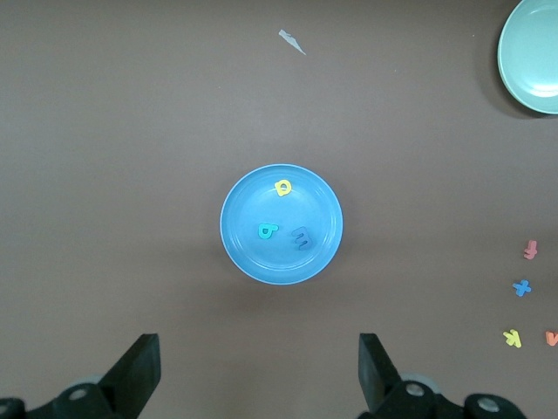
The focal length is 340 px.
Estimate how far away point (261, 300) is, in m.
0.584
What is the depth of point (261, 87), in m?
0.545
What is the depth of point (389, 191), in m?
0.570
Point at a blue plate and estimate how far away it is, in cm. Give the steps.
Pixel: (282, 217)
Opposite edges: (221, 224), (342, 224)
Span in the image = 342 - 221 = 121 px
Actual span: about 19.6 cm
Distance from the camera = focal length * actual span / span in the image = 340 * 19.6 / 121 = 55.1 cm
